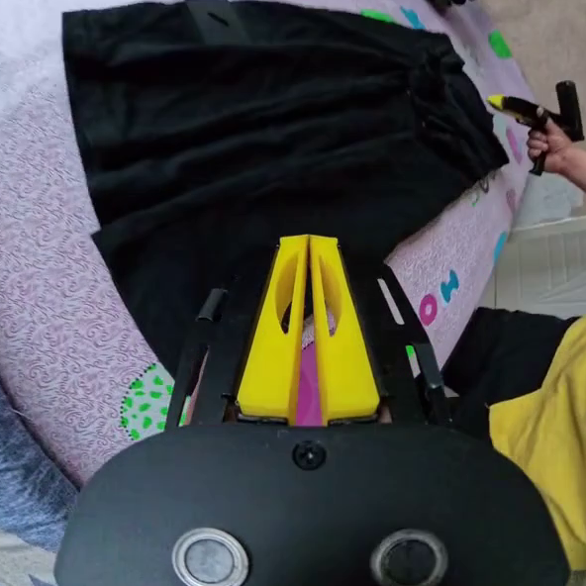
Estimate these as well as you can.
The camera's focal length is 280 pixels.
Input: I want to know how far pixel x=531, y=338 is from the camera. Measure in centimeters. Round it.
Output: 34 centimeters.
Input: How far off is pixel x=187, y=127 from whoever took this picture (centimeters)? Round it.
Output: 19 centimeters.
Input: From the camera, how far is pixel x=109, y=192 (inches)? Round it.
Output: 7 inches.
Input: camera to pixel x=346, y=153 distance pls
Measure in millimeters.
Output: 270 millimeters.
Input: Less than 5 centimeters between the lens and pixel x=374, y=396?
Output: No.
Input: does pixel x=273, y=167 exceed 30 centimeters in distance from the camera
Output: No.
